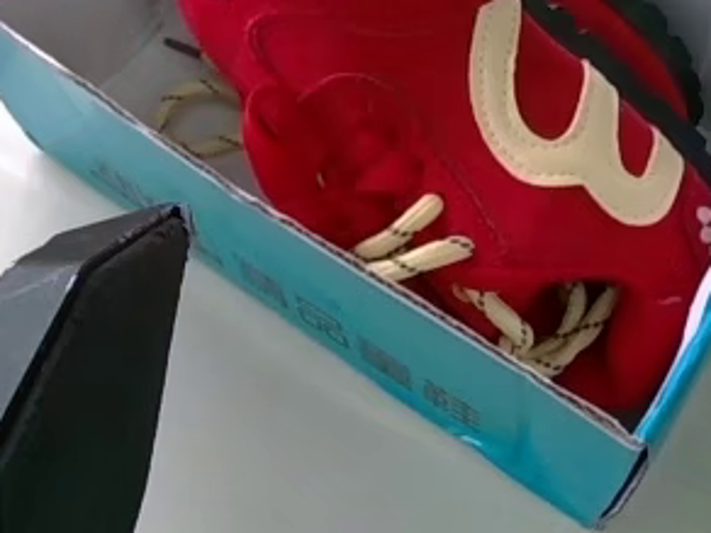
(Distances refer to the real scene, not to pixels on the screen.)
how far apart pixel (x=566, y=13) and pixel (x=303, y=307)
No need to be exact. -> As the crow flies, pixel (x=566, y=13) to pixel (x=303, y=307) is 101 millimetres.
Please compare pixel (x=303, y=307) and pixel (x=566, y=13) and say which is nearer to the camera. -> Of pixel (x=566, y=13) and pixel (x=303, y=307), the one nearer the lens is pixel (x=566, y=13).
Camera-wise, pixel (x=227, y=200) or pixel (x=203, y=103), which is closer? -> Of pixel (x=227, y=200) and pixel (x=203, y=103), nearest the camera position is pixel (x=227, y=200).
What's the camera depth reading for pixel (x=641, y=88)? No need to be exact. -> Looking through the camera, pixel (x=641, y=88) is about 212 millimetres away.
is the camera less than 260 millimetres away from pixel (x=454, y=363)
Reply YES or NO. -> YES
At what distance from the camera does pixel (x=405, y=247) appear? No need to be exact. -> From where the picture was taken, pixel (x=405, y=247) is about 222 millimetres away.
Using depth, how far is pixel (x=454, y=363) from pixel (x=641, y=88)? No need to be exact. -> Measured in 3D, the distance from pixel (x=454, y=363) to pixel (x=641, y=88) is 75 millimetres.
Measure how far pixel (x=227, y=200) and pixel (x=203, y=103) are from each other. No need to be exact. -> Measured point to point, pixel (x=227, y=200) and pixel (x=203, y=103) are 91 millimetres apart.
